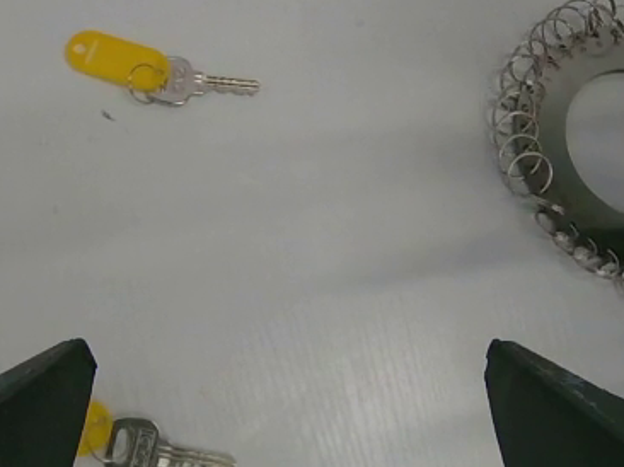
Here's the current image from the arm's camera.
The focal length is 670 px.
- After the wrist spins the camera 180 degrees about its viewing axis, where does the key located at [140, 452] appear, left or right?
1: right
2: left
- 1
- Starting from the centre of the picture, which direction leads away from the key located at [140, 452], right or left?
1: right
2: left
- 1
